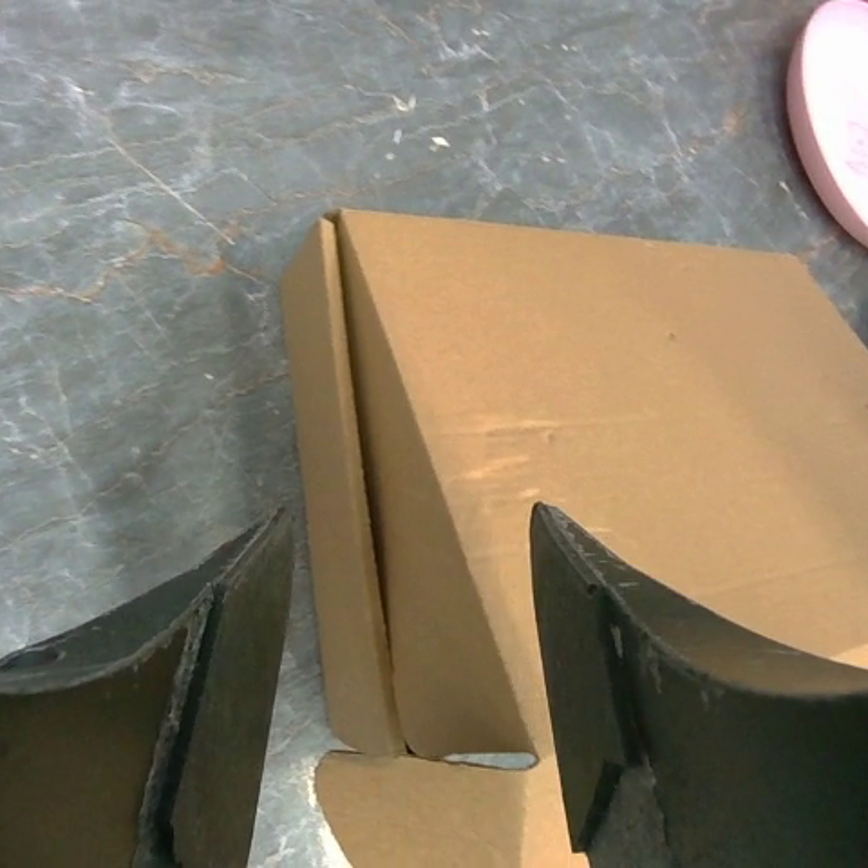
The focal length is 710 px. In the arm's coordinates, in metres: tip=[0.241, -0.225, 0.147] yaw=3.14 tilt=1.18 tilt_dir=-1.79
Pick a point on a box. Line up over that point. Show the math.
Box: at (675, 393)
Going straight down, the gripper lands at: (248, 565)
Offset right in the picture ≈ 0.128 m
Offset up in the picture ≈ 0.058 m
Picture right, in the arm's axes = (cos(yaw), sin(yaw)) = (cos(3.14), sin(3.14)) = (-1.000, 0.002)
Picture up, in the arm's axes = (-sin(yaw), cos(yaw)) = (-0.002, -1.000)
Move = offset right × picture right + offset up × picture up = 0.128 × (-1.000, 0.002) + 0.058 × (-0.002, -1.000) = (-0.128, -0.058) m
New position = tip + move = (0.241, -0.225) + (-0.128, -0.058) = (0.113, -0.283) m
Length of the move = √((-0.128)² + (-0.058)²) = 0.141 m
Lined up to begin with (within 0.02 m)? 0.141 ≥ 0.02, so no
